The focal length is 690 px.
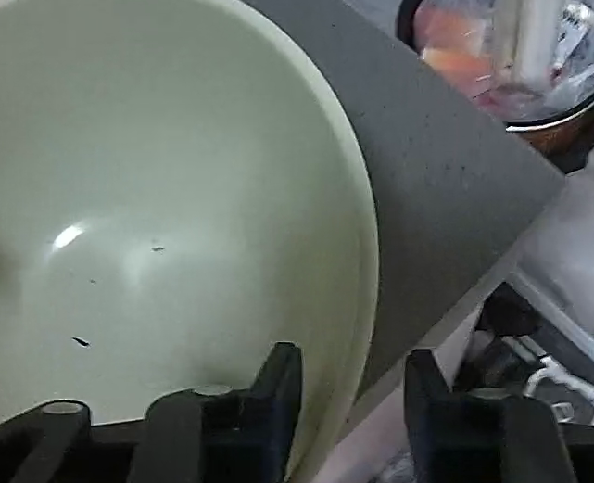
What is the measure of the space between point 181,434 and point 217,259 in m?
0.111

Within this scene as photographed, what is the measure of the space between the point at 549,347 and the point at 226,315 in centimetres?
54.4

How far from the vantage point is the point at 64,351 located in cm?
19.6

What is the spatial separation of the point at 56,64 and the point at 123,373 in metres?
0.090

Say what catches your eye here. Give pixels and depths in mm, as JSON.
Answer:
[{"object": "dark counter", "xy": [428, 133], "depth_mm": 195}, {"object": "bin", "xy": [562, 133], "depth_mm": 570}]

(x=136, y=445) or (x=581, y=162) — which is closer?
(x=136, y=445)

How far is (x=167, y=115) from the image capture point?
18.9cm

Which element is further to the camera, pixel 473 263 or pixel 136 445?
pixel 473 263

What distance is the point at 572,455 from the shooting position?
3.39 inches

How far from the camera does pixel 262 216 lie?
0.603ft

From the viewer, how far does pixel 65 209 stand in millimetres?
202

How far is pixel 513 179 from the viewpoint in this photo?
0.611 feet

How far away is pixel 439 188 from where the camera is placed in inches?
7.46

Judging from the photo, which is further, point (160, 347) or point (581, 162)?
point (581, 162)

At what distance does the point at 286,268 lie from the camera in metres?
0.180

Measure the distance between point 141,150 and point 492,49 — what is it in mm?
484

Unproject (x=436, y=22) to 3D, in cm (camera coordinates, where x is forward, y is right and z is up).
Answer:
(64.3, 13.4, 21.3)

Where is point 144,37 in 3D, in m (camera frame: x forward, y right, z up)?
(0.178, -0.042, 0.054)
